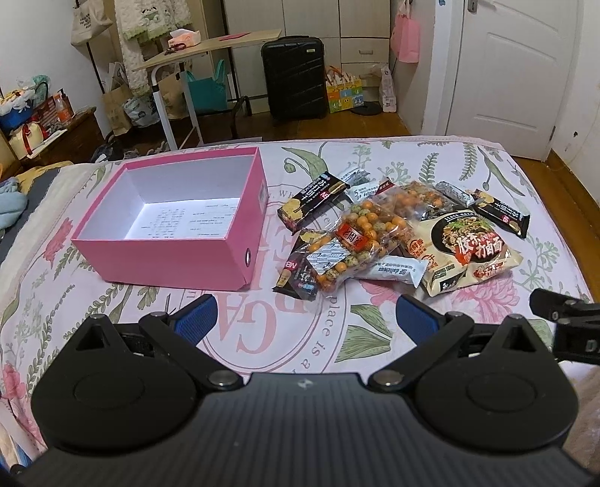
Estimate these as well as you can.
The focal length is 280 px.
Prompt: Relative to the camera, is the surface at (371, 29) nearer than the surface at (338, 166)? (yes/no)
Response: No

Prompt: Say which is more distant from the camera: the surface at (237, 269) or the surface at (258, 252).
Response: My answer is the surface at (258, 252).

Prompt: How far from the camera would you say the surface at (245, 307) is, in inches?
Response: Roughly 14.4 inches.

